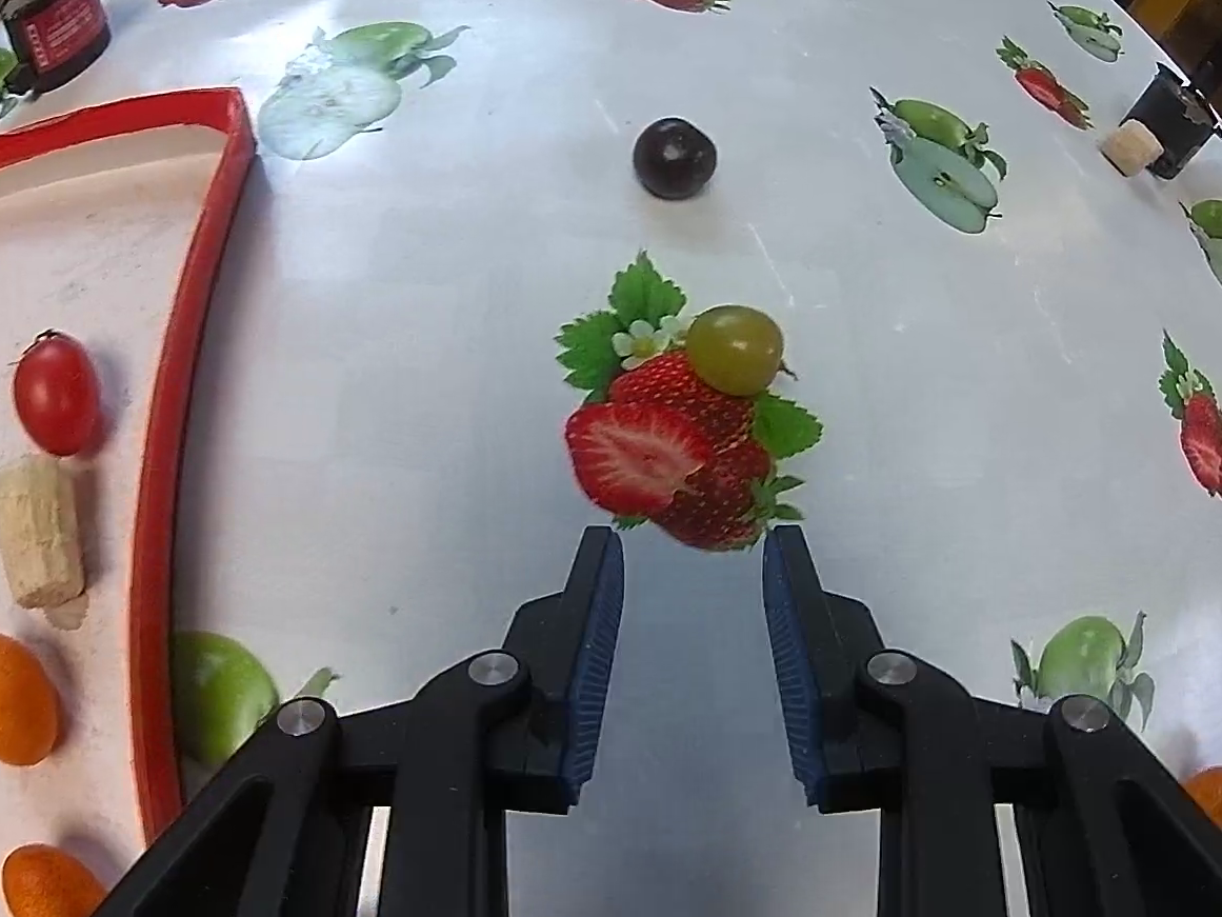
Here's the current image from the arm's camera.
Input: Let's figure out how wide the dark plum is. Answer in centimeters. A rough figure will do. Number only.
Output: 3
Input: what depth is the dark plum at
Answer in centimeters. A rough figure will do. Number only.
Output: 21
